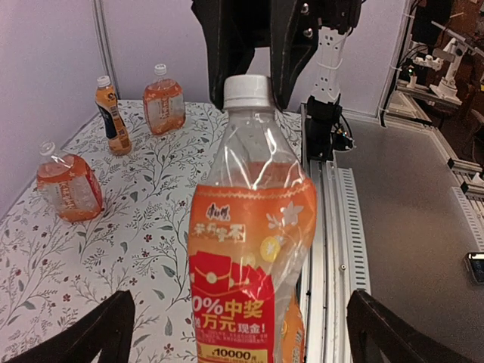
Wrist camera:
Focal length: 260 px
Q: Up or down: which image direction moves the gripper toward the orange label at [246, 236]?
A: up
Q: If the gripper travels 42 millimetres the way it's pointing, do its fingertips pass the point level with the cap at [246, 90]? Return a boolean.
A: false
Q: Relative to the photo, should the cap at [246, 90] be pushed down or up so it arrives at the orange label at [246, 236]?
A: down
